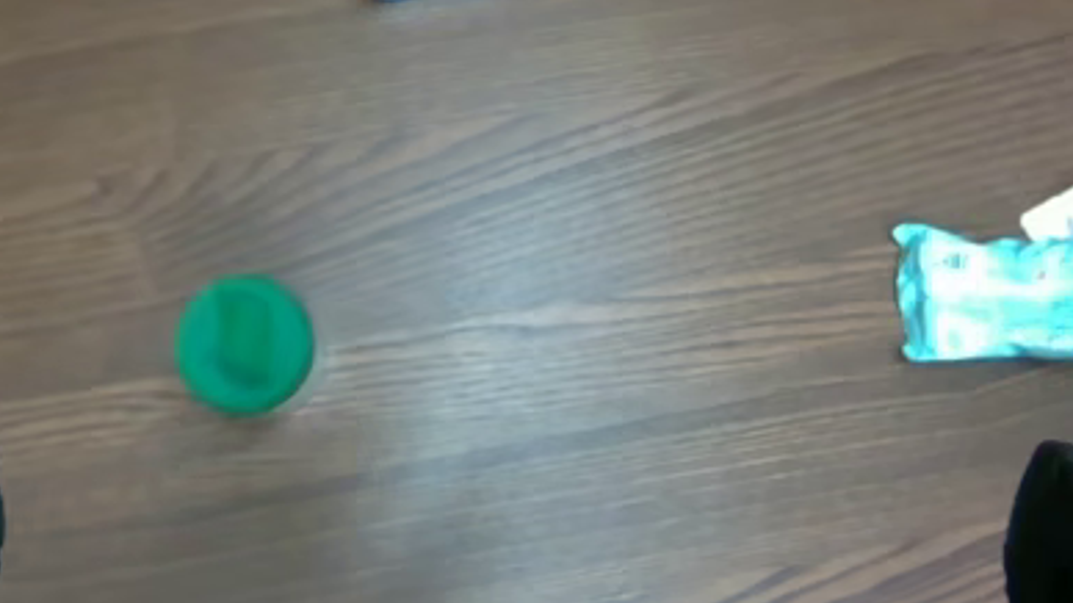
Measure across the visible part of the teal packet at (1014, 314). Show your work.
True size ≈ 6.7 cm
Opposite edges: (1014, 242), (1014, 355)
Apparent size = 355 − 242 = 113 px
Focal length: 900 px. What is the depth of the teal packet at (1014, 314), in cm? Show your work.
Distance = focal length × true size / apparent size = 900 × 6.7 / 113 = 53.4 cm
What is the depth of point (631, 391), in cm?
51.6
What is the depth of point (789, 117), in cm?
57.2
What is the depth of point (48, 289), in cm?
51.4
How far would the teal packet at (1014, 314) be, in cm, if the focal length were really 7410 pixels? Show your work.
Distance = focal length × true size / apparent size = 7410 × 6.7 / 113 = 439.4 cm
